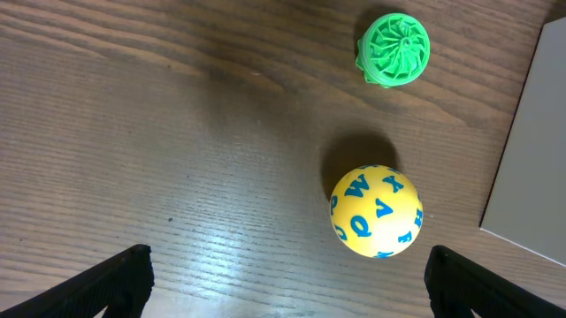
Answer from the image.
<question>Scanning the image from right to left, would you reach the yellow ball at (376, 206) after or before the gripper? Return JSON.</question>
<answer>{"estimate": "before"}</answer>
<question>Should someone behind the camera, looking the same way, grab the yellow ball at (376, 206) with their left or right hand if they want to reach across their body? Return JSON.</question>
<answer>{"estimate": "left"}</answer>
<question>If you read the image row by row starting at the bottom edge, which of the yellow ball at (376, 206) or the green toy at (393, 44) comes up first? Return JSON.</question>
<answer>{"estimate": "the yellow ball"}</answer>
